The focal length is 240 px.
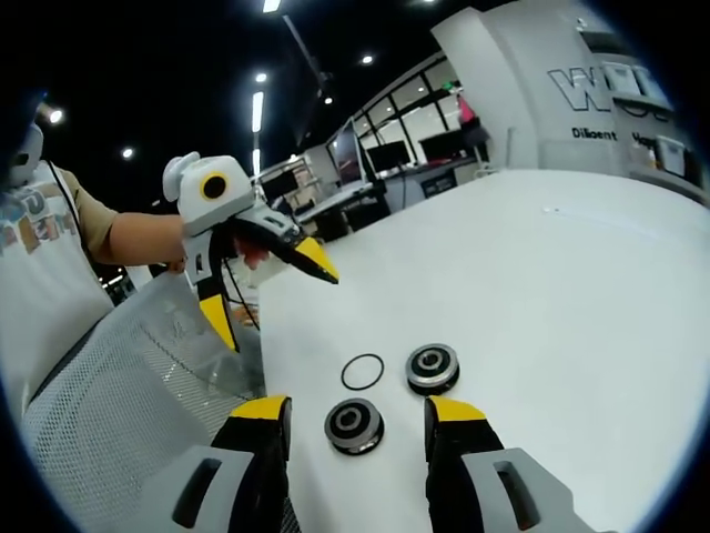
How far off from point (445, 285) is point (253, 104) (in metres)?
3.07

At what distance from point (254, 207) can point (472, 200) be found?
1.853ft

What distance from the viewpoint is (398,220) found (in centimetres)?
62.5

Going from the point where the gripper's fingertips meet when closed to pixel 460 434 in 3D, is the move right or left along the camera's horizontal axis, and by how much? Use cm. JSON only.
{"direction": "right", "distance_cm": 3.1}

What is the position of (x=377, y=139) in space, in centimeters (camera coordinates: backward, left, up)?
(-354.4, -34.8, 247.4)

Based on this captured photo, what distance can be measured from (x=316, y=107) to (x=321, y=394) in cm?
71.5

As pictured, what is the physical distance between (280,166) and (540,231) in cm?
448.0

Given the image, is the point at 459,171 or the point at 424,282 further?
the point at 459,171

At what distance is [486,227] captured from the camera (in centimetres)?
38.6

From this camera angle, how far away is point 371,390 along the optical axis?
18.6 centimetres

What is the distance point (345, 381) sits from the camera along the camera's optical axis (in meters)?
0.20

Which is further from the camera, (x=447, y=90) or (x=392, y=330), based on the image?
(x=447, y=90)

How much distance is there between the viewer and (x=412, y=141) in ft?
10.38

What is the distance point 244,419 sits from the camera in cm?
7.5

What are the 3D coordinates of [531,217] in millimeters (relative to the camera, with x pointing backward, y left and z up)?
(-351, -338, 125)

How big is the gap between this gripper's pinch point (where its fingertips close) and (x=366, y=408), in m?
0.04

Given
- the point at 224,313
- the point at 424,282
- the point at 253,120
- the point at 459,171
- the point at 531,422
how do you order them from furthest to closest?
the point at 253,120 → the point at 459,171 → the point at 424,282 → the point at 224,313 → the point at 531,422

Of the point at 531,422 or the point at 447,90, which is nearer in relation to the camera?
the point at 531,422

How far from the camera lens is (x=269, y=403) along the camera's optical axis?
0.09 metres

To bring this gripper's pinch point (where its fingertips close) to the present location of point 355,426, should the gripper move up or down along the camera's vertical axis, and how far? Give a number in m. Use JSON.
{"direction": "down", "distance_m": 0.037}

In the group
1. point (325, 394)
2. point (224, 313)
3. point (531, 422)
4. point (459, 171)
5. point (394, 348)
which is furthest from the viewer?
point (459, 171)

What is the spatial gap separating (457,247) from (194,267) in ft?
1.19

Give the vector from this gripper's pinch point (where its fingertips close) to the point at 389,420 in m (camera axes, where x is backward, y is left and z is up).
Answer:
(-0.028, -0.020, -0.043)

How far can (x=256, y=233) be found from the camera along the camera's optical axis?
0.674ft

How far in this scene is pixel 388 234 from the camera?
1.771ft

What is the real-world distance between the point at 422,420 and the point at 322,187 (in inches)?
156.80

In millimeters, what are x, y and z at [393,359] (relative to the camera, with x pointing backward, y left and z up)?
(-210, -33, -73)
